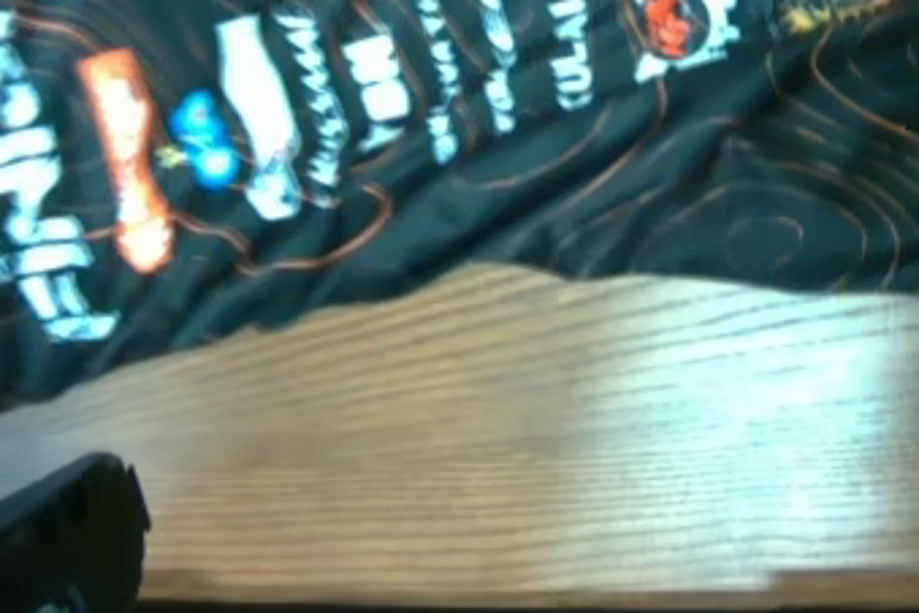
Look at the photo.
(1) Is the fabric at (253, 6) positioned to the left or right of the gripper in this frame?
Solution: left
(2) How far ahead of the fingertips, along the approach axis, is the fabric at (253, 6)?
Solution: 28.4 centimeters
